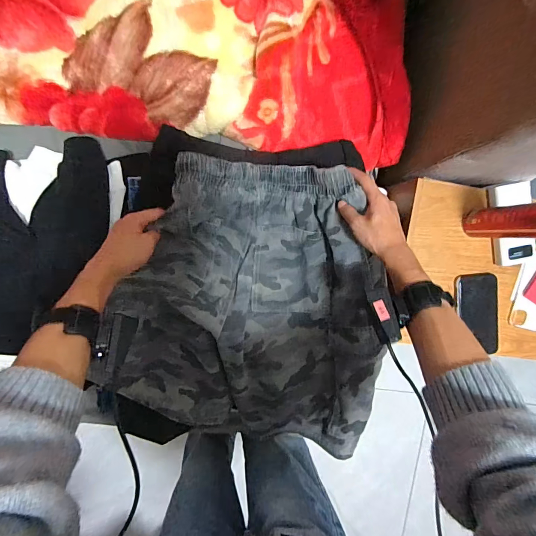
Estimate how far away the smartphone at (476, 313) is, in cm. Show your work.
Edges: (486, 272), (488, 354)
True size parallel to the image plane ~ 15.2 cm
Size in pixels = sqrt((488 - 486)**2 + (354 - 272)**2) = 82 px
Focal length ~ 340 px
Depth = focal length * true size / size in pixels = 340 * 15.2 / 82 = 63.0 cm
